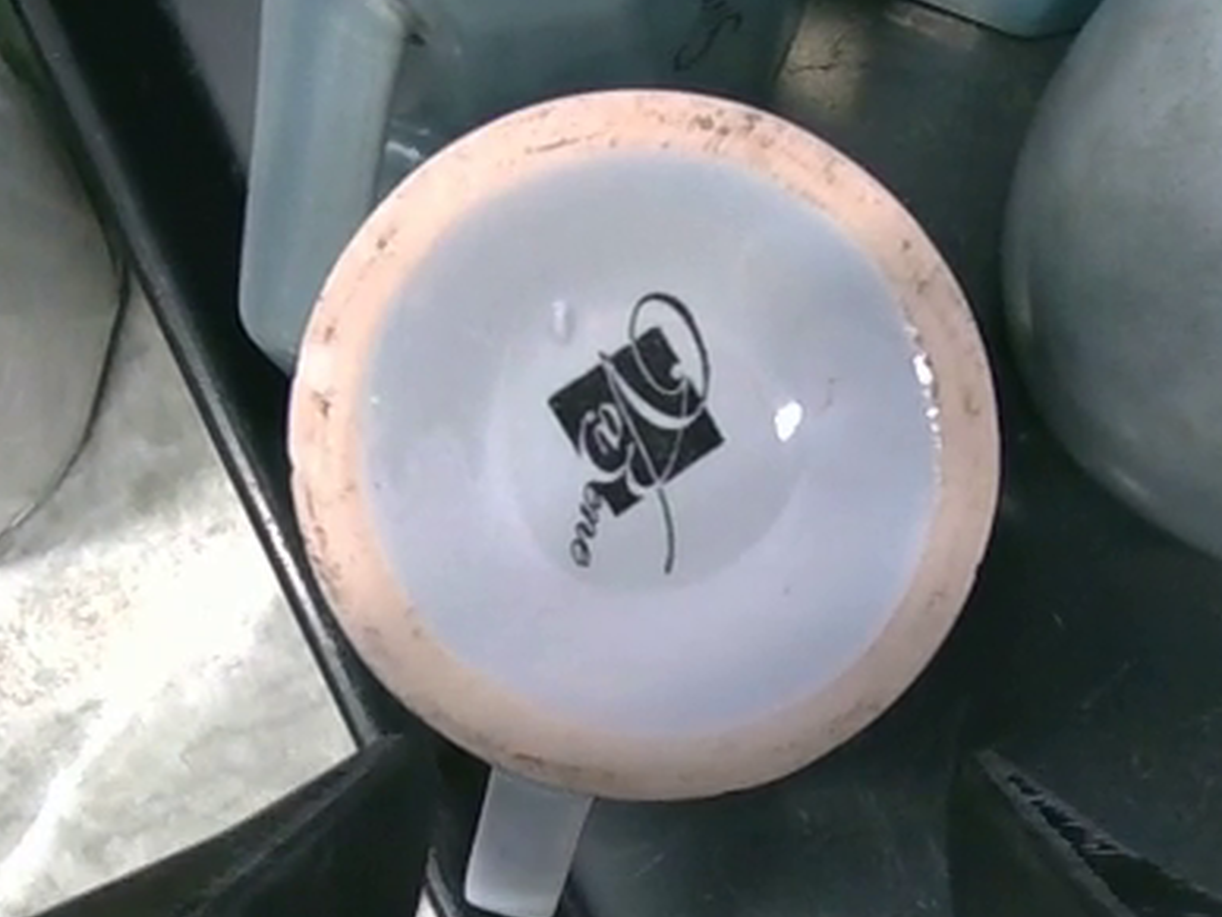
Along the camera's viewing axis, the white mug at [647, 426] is 0.122 m out.
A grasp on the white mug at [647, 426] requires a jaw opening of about 0.065 m.
